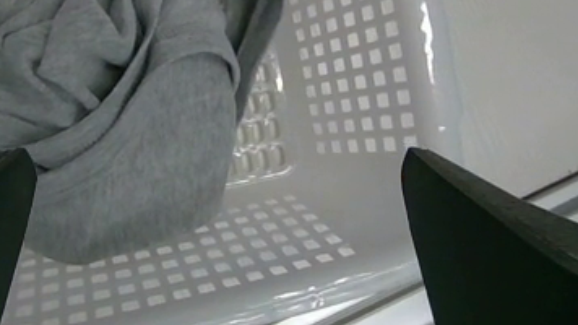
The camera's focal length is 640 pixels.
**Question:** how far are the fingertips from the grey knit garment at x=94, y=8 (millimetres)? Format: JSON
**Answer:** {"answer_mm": 119}

